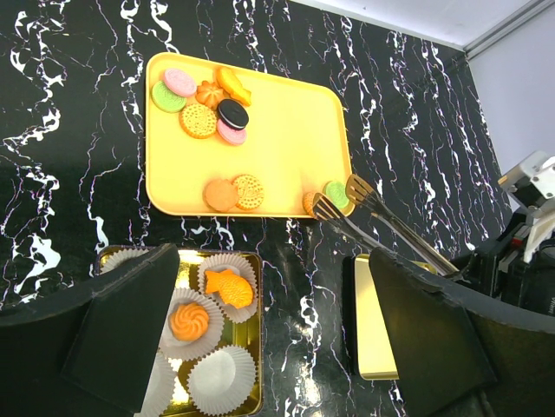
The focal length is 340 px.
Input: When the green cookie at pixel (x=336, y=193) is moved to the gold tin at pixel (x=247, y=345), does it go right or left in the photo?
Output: left
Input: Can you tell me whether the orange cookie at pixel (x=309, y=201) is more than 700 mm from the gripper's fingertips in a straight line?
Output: no
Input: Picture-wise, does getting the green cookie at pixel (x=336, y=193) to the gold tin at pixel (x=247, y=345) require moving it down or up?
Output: down
